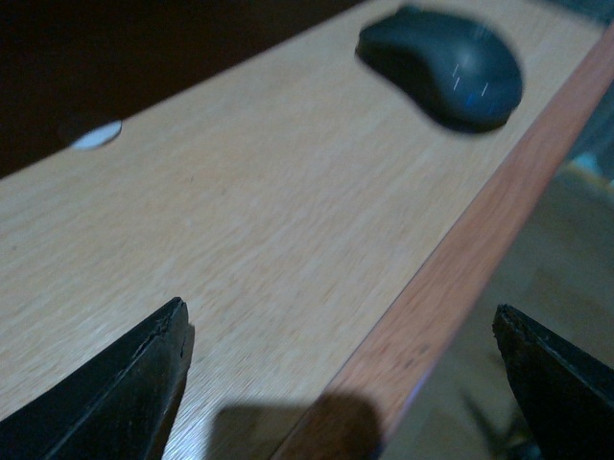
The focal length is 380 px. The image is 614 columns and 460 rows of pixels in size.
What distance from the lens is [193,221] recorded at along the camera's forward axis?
16.1 centimetres

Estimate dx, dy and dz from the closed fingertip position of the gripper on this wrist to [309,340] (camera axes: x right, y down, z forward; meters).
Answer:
(-0.008, 0.016, 0.036)

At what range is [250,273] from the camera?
149mm

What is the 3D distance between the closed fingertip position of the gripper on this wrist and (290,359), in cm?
4.0

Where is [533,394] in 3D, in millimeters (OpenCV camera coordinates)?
(51, 36, 86)

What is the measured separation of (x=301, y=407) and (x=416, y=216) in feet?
0.327

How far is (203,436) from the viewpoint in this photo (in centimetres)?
11.4

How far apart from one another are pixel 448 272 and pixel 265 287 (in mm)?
76

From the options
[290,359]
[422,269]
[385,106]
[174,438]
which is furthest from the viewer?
[385,106]

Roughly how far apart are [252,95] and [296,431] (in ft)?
0.577

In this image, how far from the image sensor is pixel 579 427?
74 mm

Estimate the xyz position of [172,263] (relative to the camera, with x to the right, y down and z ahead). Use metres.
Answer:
(-0.052, 0.011, 0.149)

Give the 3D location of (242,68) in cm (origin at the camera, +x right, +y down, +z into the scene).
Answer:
(-3.9, -10.2, 23.3)

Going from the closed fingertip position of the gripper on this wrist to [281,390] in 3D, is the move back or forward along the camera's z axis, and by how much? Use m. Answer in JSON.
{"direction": "forward", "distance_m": 0.024}

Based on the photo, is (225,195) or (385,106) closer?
(225,195)

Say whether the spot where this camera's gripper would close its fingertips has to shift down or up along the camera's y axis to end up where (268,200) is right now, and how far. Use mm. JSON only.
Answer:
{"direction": "up", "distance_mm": 37}

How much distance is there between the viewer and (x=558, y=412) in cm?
7.9

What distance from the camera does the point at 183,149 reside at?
0.612 feet

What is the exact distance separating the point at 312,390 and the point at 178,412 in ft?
0.140

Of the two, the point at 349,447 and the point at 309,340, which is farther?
the point at 309,340

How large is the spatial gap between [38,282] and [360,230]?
0.414 feet

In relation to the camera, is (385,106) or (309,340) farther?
(385,106)

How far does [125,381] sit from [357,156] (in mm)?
154

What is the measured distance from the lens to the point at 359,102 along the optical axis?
0.224 metres

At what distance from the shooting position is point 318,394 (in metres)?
0.125

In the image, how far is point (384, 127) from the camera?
0.699ft

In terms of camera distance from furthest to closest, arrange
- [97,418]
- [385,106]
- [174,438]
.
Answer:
1. [385,106]
2. [174,438]
3. [97,418]
